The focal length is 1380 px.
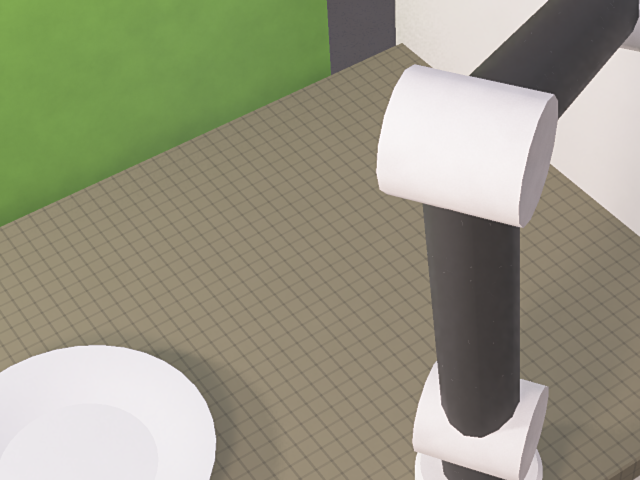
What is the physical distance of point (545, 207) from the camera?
135.9cm

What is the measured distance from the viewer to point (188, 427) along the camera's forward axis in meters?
1.171

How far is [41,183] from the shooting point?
1629 mm

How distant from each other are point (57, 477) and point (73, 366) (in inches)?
4.35

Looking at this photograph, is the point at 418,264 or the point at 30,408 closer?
the point at 30,408

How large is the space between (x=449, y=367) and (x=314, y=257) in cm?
38.5

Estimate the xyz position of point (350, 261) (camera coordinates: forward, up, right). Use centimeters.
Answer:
(132.1, -2.1, 2.9)

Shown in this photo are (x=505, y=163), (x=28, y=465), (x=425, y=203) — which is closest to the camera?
(x=505, y=163)

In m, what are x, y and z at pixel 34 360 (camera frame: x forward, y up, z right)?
(1.224, -0.107, -0.253)

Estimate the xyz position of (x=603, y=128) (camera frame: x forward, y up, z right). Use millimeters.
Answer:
(1298, 105, 267)

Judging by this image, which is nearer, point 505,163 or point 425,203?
point 505,163

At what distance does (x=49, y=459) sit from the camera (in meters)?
1.169

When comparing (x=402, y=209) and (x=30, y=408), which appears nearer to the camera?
(x=30, y=408)

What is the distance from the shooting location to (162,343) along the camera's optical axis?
1.260 metres

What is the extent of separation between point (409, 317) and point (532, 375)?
5.02 inches

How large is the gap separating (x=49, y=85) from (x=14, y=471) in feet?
1.766

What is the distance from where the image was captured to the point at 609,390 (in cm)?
119.5

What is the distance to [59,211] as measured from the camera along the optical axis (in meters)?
1.391

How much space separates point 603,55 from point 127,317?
0.552 m

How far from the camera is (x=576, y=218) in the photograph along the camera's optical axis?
1.346 metres

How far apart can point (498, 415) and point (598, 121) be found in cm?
40.4

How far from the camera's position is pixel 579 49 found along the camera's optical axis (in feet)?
2.904

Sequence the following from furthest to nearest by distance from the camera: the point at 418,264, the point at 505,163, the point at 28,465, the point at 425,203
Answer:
the point at 418,264, the point at 28,465, the point at 425,203, the point at 505,163
